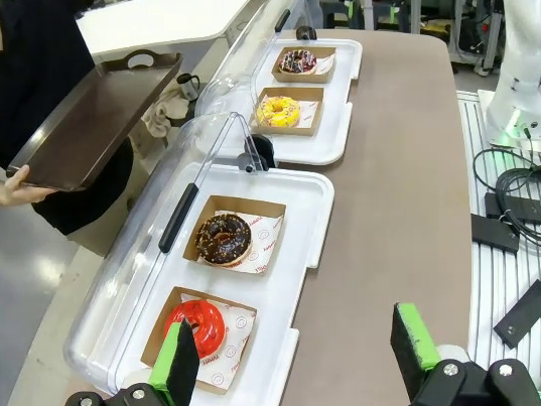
Could you check which is nearer to the camera, the spot at (x=166, y=294) or the spot at (x=198, y=206)?

the spot at (x=166, y=294)

Say which is more distant from the camera: the spot at (x=421, y=253) or the spot at (x=482, y=72).

the spot at (x=482, y=72)

How far apart are the spot at (x=7, y=223) and the spot at (x=198, y=206) in real space, point to point? In inches, please.

82.5 in

Could you estimate how much farther the spot at (x=7, y=223) is from the camera than the spot at (x=175, y=184)? In inches, please.

60.7 in

I want to know how far the spot at (x=286, y=165) is from the camera. In inches, please.

27.1 in

Please compute the straight-line distance between the spot at (x=175, y=184) and the spot at (x=286, y=165). In inches, please.

11.4 in

distance the spot at (x=421, y=253) and the spot at (x=166, y=294)
In inches, please.

16.2 in

